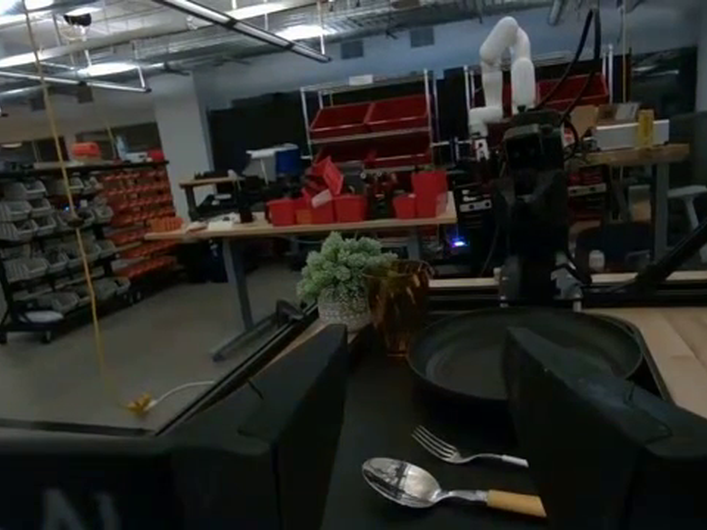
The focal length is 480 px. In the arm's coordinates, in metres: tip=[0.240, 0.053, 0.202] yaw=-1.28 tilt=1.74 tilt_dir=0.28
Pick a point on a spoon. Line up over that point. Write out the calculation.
Spoon: pixel (395, 477)
Spot straight below the gripper: below the image
Gap right in the image ≈ -0.024 m
Gap up in the image ≈ 0.223 m
Image right, in the arm's axes = (cos(yaw), sin(yaw)) = (cos(-1.28), sin(-1.28)) = (0.287, -0.958)
Image up, in the arm's axes = (-sin(yaw), cos(yaw)) = (0.958, 0.287)
Move = gap right × image right + gap up × image up = -0.024 × (0.287, -0.958) + 0.223 × (0.958, 0.287) = (0.207, 0.087) m
Target = tip + move = (0.240, 0.053) + (0.207, 0.087) = (0.447, 0.140) m
Length of the move = √(0.207² + 0.087²) = 0.225 m
Lined up before the move (within 0.02 m)? 0.225 ≥ 0.02, so no
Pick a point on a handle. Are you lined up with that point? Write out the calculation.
Handle: pixel (507, 501)
Spot straight below the gripper: below the image
Gap right in the image ≈ 0.056 m
Gap up in the image ≈ 0.200 m
Image right, in the arm's axes = (cos(yaw), sin(yaw)) = (cos(-1.28), sin(-1.28)) = (0.287, -0.958)
Image up, in the arm's axes = (-sin(yaw), cos(yaw)) = (0.958, 0.287)
Move = gap right × image right + gap up × image up = 0.056 × (0.287, -0.958) + 0.200 × (0.958, 0.287) = (0.208, 0.004) m
Target = tip + move = (0.240, 0.053) + (0.208, 0.004) = (0.448, 0.057) m
Length of the move = √(0.208² + 0.004²) = 0.208 m
Lined up (within 0.02 m)? 0.208 ≥ 0.02, so no
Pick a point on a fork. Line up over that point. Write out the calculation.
Fork: pixel (438, 448)
Spot straight below the gripper: below the image
Gap right in the image ≈ 0.013 m
Gap up in the image ≈ 0.283 m
Image right, in the arm's axes = (cos(yaw), sin(yaw)) = (cos(-1.28), sin(-1.28)) = (0.287, -0.958)
Image up, in the arm's axes = (-sin(yaw), cos(yaw)) = (0.958, 0.287)
Move = gap right × image right + gap up × image up = 0.013 × (0.287, -0.958) + 0.283 × (0.958, 0.287) = (0.275, 0.069) m
Target = tip + move = (0.240, 0.053) + (0.275, 0.069) = (0.515, 0.122) m
Length of the move = √(0.275² + 0.069²) = 0.284 m
Lined up before the move (within 0.02 m)? 0.284 ≥ 0.02, so no
